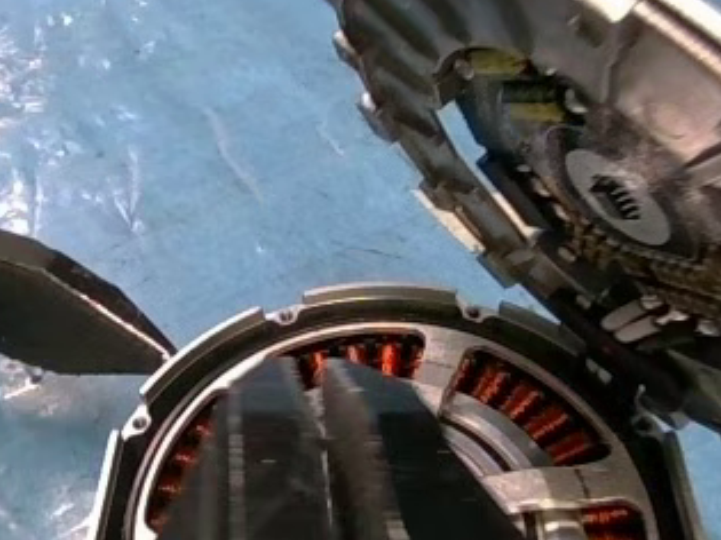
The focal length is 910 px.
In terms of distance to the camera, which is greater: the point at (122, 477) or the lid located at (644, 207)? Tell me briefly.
Farther: the point at (122, 477)
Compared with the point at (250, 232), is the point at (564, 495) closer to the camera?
yes
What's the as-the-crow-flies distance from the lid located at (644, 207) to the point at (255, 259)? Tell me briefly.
0.133 m or so.
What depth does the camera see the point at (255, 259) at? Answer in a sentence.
I'd say 0.226 m.
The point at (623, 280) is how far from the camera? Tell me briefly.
0.124 m.
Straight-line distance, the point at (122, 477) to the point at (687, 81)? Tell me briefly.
approx 0.101 m
